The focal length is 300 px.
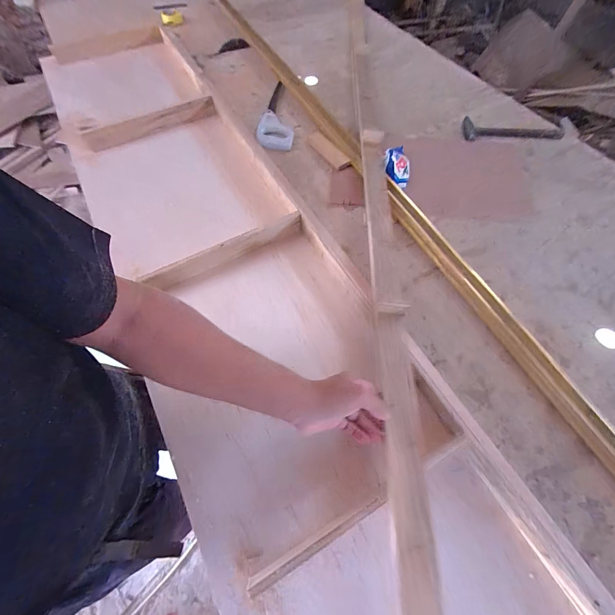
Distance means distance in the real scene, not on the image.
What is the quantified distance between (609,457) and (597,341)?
0.213 meters

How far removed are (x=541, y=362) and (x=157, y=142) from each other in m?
1.034

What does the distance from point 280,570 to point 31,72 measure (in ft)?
8.176

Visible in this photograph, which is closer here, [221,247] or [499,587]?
[499,587]

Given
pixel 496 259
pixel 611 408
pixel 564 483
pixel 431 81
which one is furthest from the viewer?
pixel 431 81

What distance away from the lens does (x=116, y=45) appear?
1096 mm

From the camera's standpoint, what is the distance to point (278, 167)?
0.812 meters

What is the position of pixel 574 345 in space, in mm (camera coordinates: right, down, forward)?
(514, 73, 576)

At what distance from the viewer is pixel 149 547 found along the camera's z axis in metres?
0.513

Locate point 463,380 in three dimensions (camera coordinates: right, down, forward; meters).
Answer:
(0.284, 0.134, 0.545)

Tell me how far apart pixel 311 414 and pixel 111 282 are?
26.3 cm

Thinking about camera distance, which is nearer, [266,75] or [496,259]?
[496,259]

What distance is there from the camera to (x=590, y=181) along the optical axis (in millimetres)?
766

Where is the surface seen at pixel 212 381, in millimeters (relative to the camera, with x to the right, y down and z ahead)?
(-112, 88, 354)

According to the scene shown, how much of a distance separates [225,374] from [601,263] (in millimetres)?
820

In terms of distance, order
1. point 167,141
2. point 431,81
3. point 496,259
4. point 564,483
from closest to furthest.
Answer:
1. point 564,483
2. point 496,259
3. point 167,141
4. point 431,81

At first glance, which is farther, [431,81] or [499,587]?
[431,81]

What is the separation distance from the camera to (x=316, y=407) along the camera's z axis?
0.368 m

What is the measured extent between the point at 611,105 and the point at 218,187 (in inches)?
102.99

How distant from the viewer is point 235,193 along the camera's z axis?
2.482ft

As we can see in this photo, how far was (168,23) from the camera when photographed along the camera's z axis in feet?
3.467

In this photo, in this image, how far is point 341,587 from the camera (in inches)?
16.04

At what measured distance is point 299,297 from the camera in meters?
0.640
